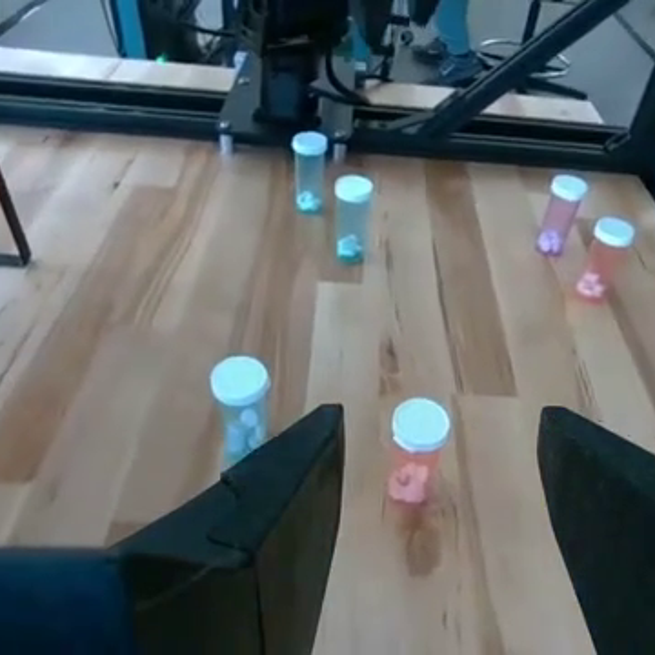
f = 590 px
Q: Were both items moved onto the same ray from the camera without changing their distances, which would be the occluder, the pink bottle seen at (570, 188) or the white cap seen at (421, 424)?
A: the white cap
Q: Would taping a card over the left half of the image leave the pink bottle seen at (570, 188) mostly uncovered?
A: yes
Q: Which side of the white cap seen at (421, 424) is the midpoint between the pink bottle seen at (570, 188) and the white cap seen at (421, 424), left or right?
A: right
